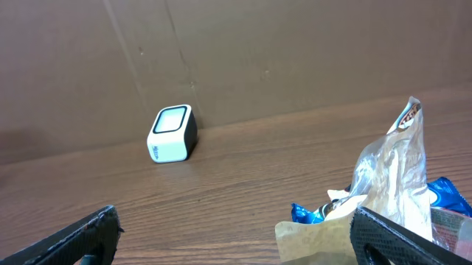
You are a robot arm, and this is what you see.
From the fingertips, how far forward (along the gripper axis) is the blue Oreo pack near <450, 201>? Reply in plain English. The approach-axis offset between the TCP and the blue Oreo pack near <450, 201> is 5.1 inches.
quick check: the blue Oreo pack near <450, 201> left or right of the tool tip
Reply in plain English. Aligning the TCP with the blue Oreo pack near <450, 201> requires a shift to the right.
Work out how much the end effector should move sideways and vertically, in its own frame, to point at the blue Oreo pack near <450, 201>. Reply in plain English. The alignment correction needed for the blue Oreo pack near <450, 201> in the gripper frame is 9.1 inches right and 4.0 inches down.
